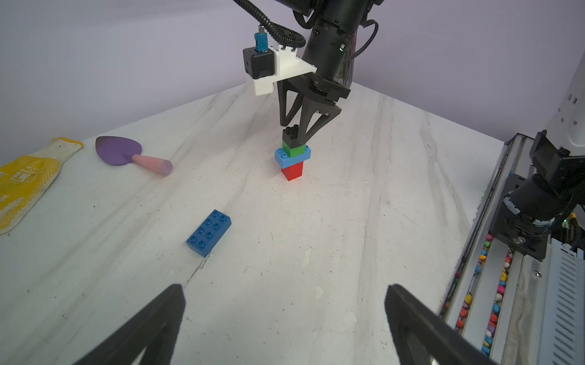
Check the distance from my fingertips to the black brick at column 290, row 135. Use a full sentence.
Distance from the claw tips to the black brick at column 290, row 135 is estimated at 11.4 inches.
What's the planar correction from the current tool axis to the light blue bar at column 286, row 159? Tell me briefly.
Go 0.2 inches left and 2.0 inches down.
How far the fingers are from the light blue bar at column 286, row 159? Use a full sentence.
Measured at the fingertips, my distance to the light blue bar at column 286, row 159 is 11.6 inches.
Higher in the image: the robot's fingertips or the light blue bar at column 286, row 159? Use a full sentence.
The light blue bar at column 286, row 159 is higher in the image.
